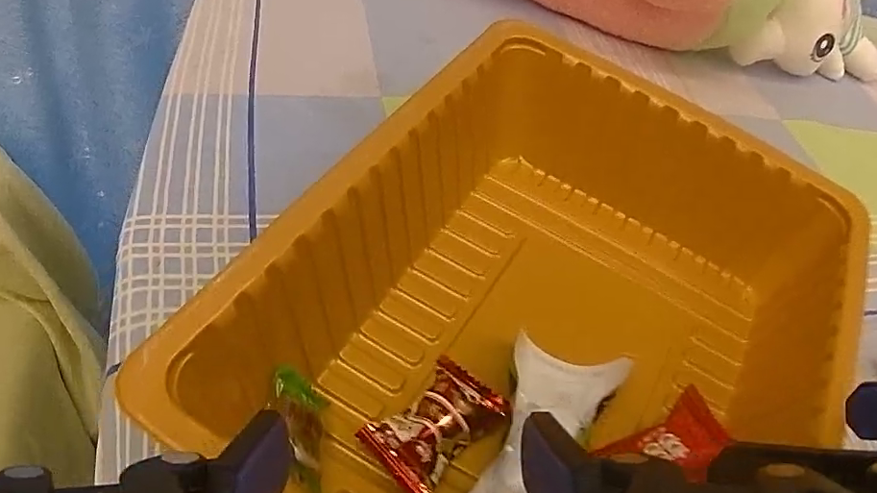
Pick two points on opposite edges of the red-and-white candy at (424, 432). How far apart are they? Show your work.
Actual size ≈ 4.9 cm
Endpoints: (385, 472), (478, 379)
Size in pixels = √((478 - 385)² + (472 - 379)²) = 132 px
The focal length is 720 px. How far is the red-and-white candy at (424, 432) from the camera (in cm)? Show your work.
Depth = focal length × actual size / size in pixels = 720 × 4.9 / 132 = 26.7 cm
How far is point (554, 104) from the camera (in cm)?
35.4
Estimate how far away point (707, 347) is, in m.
0.31
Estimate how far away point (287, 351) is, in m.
0.25
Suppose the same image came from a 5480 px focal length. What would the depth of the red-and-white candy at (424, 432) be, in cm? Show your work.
Depth = focal length × actual size / size in pixels = 5480 × 4.9 / 132 = 203.4 cm
